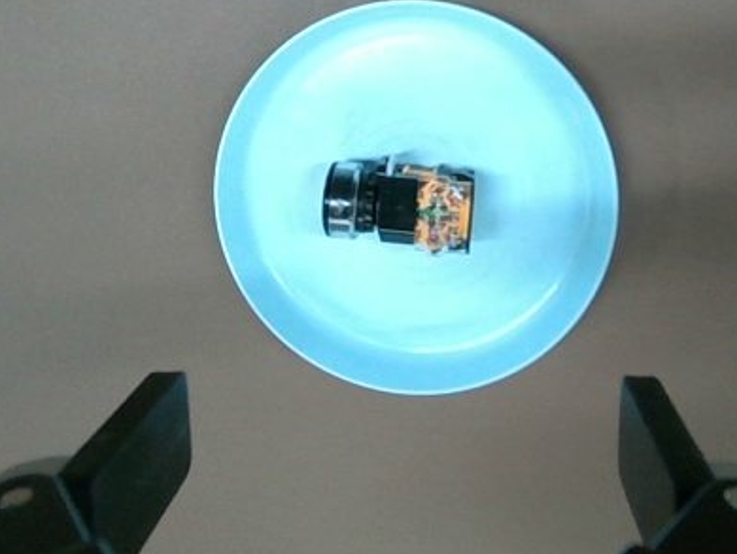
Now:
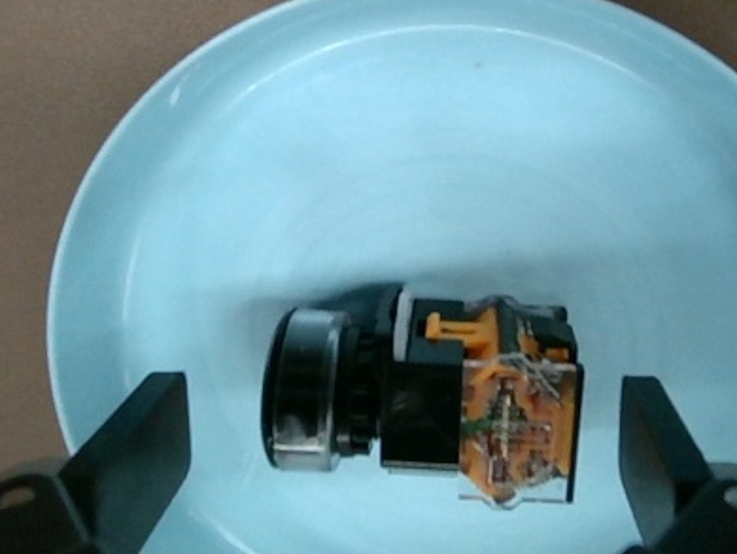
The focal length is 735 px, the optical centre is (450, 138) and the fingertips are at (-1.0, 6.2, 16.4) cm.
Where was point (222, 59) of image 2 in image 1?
[309, 39]
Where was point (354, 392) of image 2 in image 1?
[366, 193]
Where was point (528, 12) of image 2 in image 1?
[456, 20]
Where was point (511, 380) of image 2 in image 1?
[441, 190]
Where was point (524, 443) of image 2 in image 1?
[446, 222]
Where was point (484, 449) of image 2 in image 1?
[427, 225]
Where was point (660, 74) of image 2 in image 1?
[518, 53]
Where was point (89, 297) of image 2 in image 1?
[239, 155]
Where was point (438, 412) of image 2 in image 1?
[406, 202]
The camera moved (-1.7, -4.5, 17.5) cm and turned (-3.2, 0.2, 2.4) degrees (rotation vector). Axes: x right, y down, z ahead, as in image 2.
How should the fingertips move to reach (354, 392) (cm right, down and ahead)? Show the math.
Same point in image 1: (366, 193)
Lens distortion: small
Without the rotation = (366, 193) rotated by (3.2, -0.2, -2.4) degrees = (365, 155)
Parallax in y = 155 - 392 = -237 px
Pixels from centre = 155 - 138 = 17 px
Depth = (focal length * move down - pixels from centre * move ahead) / parallax = (735 * (-4.5) - 17 * 17.5) / (-237) = (-3307.5 - 297.5) / (-237) = -3605 / (-237) = 15.2 cm
Right of the camera = (x - centre x) * depth / focal length = (354 - 450) * 15.2 / 735 = -2.0 cm
Down from the camera = (y - centre y) * depth / focal length = (392 - 138) * 15.2 / 735 = 5.3 cm
From the fingertips = (right, down, depth) - fingertips = (-2.0, 5.3, 15.2) - (-1.0, 6.2, 16.4) = (-1.0, -0.9, -1.2) cm
Between the fingers? maybe
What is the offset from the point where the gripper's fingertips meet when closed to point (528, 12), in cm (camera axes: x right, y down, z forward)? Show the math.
Same point in image 1: (456, 20)
Lens distortion: small
Without the rotation = (456, 20) rotated by (3.2, -0.2, -2.4) degrees = (448, -23)
Parallax in x = 448 - 528 = -80 px
Pixels from centre = 448 - 450 = -2 px
Depth = (focal length * move right - pixels from centre * move ahead) / parallax = (735 * (-1.7) - (-2) * 17.5) / (-80) = (-1249.5 - (-35)) / (-80) = -1214.5 / (-80) = 15.2 cm
Right of the camera = (x - centre x) * depth / focal length = (528 - 450) * 15.2 / 735 = 1.6 cm
Down from the camera = (y - centre y) * depth / focal length = (12 - 138) * 15.2 / 735 = -2.6 cm
From the fingertips = (right, down, depth) - fingertips = (1.6, -2.6, 15.2) - (-1.0, 6.2, 16.4) = (2.6, -8.8, -1.2) cm
Between the fingers? no
